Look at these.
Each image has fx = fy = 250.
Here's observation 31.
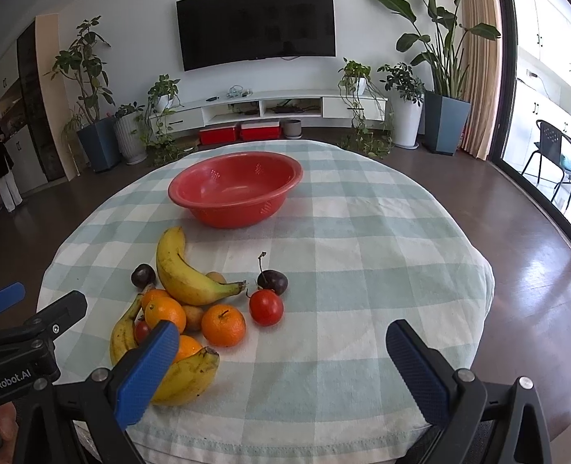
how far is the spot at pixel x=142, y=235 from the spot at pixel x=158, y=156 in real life Around 203.3 cm.
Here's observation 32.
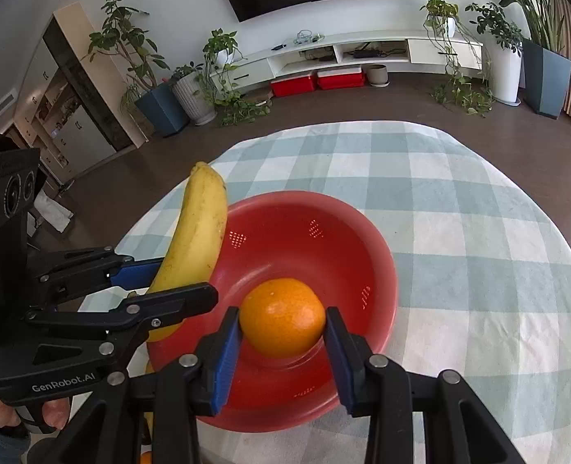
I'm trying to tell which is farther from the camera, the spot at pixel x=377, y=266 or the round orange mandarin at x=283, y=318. The spot at pixel x=377, y=266.
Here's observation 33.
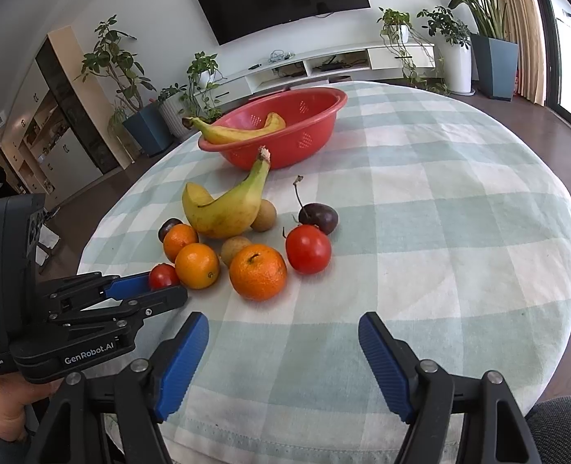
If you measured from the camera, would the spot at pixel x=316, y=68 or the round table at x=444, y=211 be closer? The round table at x=444, y=211.
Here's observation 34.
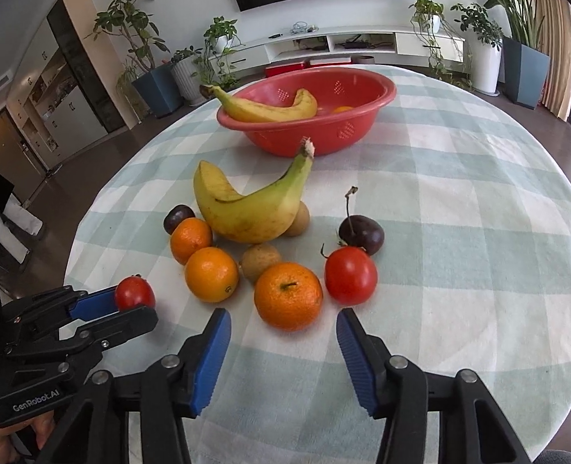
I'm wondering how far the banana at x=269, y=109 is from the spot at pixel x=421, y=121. Around 17.9 cm.
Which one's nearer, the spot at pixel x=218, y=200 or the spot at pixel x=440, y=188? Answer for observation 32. The spot at pixel x=218, y=200.
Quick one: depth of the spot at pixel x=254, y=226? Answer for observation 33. Around 21.0 cm.
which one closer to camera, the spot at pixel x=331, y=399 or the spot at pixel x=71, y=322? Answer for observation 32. The spot at pixel x=71, y=322.
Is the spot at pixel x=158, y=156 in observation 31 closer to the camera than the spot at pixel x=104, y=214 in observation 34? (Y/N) N.
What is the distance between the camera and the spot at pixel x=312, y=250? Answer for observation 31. Around 29.0 cm.
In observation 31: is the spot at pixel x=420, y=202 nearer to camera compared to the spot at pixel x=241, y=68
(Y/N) Y.
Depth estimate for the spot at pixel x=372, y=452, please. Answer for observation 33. Around 7.8 cm.
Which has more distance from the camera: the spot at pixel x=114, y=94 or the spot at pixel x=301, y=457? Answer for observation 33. The spot at pixel x=114, y=94.
